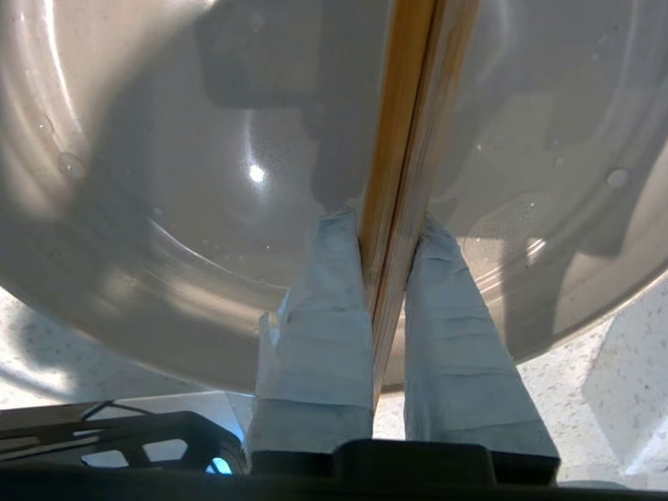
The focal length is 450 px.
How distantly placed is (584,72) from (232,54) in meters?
0.102

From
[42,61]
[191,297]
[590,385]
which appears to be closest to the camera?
[42,61]

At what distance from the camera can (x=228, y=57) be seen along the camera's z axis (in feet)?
0.413

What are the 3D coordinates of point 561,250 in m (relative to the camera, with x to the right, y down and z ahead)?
(0.080, 0.000, 0.156)

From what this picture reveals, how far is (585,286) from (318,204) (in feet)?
0.307

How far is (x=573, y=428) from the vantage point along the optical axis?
0.787 feet

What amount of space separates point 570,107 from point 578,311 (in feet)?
0.216

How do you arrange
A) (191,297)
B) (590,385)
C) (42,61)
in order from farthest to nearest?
(590,385) > (191,297) > (42,61)

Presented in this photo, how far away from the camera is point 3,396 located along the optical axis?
207mm

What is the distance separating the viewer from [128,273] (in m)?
0.148

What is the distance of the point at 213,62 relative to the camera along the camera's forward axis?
0.126 m

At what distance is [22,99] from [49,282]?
51 millimetres

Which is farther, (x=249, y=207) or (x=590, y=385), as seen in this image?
(x=590, y=385)

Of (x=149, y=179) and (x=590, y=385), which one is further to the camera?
(x=590, y=385)

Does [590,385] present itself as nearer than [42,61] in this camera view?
No

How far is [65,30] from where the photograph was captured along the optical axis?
0.376ft

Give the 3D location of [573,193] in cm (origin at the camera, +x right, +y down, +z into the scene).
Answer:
(8.0, -1.9, 15.0)

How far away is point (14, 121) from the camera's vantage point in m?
0.118

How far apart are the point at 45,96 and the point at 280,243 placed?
8.0 cm

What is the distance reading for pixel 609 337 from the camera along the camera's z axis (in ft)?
0.647

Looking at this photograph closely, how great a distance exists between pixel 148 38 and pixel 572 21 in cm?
11.6

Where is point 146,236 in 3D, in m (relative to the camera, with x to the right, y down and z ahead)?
(-0.062, -0.004, 0.149)

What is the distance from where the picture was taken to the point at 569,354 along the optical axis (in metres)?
0.207
